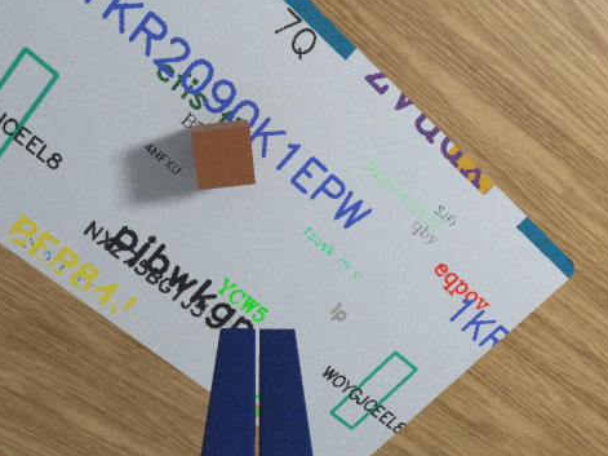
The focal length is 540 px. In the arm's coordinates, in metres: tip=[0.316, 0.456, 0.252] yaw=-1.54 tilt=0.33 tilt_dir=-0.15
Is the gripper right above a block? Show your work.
Block: pixel (222, 154)
Spot straight below the gripper: (235, 160)
Gap right in the picture ≈ -0.007 m
Gap up in the picture ≈ 0.003 m
Picture right, in the arm's axes = (cos(yaw), sin(yaw)) = (cos(-1.54), sin(-1.54)) = (0.031, -1.000)
Picture up, in the arm's axes = (-sin(yaw), cos(yaw)) = (1.000, 0.031)
Move = gap right × picture right + gap up × picture up = -0.007 × (0.031, -1.000) + 0.003 × (1.000, 0.031) = (0.003, 0.007) m
Target = tip + move = (0.316, 0.456) + (0.003, 0.007) = (0.319, 0.463) m
Distance to move = √(0.003² + 0.007²) = 0.008 m
Lined up (within 0.02 m)? 0.008 < 0.02, so yes
